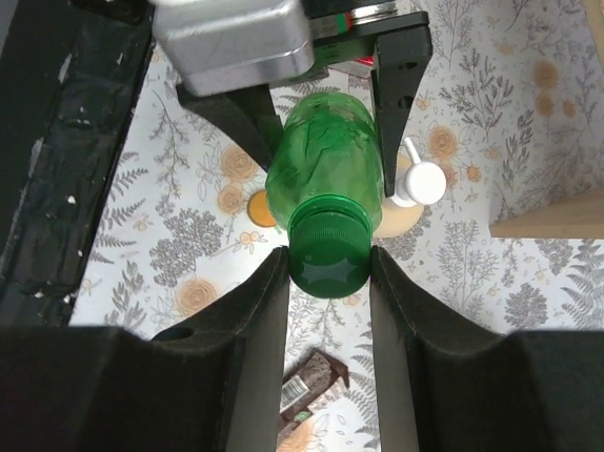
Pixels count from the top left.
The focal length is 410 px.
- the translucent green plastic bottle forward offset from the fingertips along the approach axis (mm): 37
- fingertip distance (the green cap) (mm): 15
